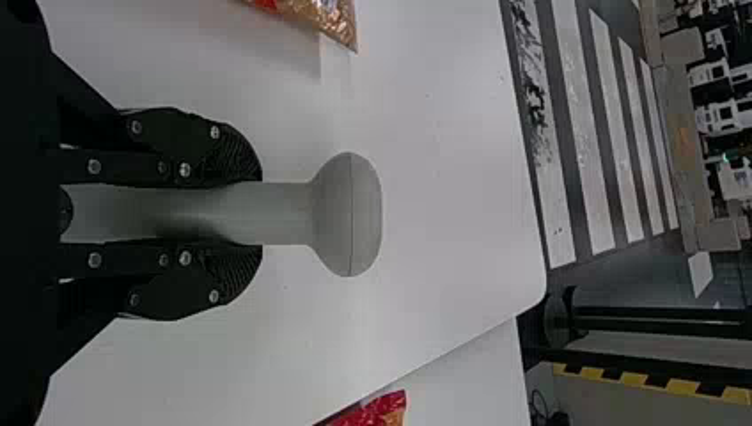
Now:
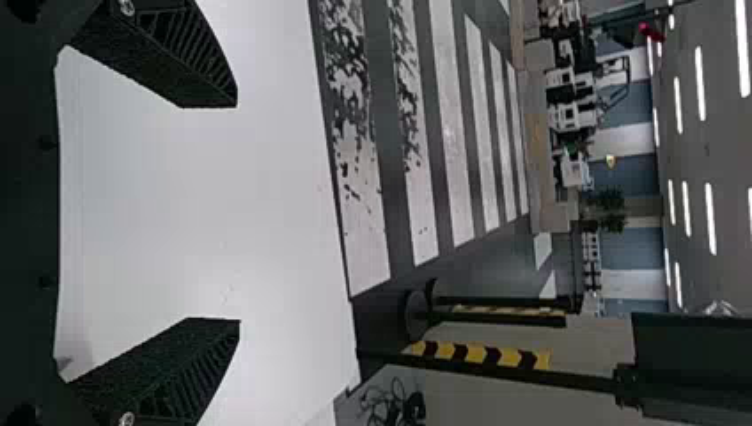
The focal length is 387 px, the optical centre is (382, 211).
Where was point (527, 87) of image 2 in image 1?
[667, 86]
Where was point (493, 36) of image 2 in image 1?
[623, 30]
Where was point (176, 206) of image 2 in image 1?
[387, 44]
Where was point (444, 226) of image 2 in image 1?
[580, 232]
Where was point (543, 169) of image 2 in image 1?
[694, 179]
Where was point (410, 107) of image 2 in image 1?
[537, 101]
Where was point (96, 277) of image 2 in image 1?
[329, 81]
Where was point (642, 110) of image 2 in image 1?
out of view
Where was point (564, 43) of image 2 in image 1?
[713, 32]
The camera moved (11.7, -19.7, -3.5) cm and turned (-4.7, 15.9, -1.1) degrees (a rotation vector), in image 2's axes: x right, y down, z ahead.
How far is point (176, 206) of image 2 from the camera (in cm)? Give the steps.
In image 1: (387, 44)
Lens distortion: small
Corrected for the turn = (387, 44) rotated by (4.7, -15.9, 1.1) degrees = (279, -3)
Disparity in y = -3 − 206 = -209 px
Pixels from centre = -3 − 211 = -214 px
Depth = (focal length × move down − pixels from centre × move ahead) ÷ disparity = (387 × (-19.7) − (-214) × (-3.5)) ÷ (-209) = (-7623.9 − 749) ÷ (-209) = -8372.9 ÷ (-209) = 40.1 cm
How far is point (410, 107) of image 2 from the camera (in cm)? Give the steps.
In image 1: (537, 101)
Lens distortion: small
Corrected for the turn = (537, 101) rotated by (4.7, -15.9, 1.1) degrees = (427, 76)
Disparity in y = 76 − 107 = -31 px
Pixels from centre = 76 − 211 = -135 px
Depth = (focal length × move down − pixels from centre × move ahead) ÷ disparity = (387 × (-19.7) − (-135) × (-3.5)) ÷ (-31) = (-7623.9 − 472.5) ÷ (-31) = -8096.4 ÷ (-31) = 261.2 cm
